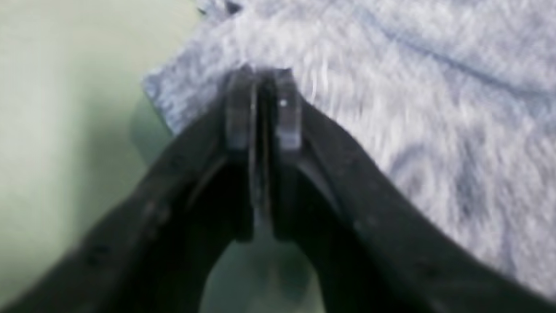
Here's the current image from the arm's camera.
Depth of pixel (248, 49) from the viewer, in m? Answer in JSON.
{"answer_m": 0.120}
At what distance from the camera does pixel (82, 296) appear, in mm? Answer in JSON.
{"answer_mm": 55}
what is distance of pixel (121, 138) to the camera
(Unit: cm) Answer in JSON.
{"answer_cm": 12.5}
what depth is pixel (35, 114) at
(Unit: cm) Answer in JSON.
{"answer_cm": 12.0}
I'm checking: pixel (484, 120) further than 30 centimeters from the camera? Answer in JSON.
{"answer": false}
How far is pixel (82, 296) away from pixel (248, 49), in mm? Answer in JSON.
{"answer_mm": 85}
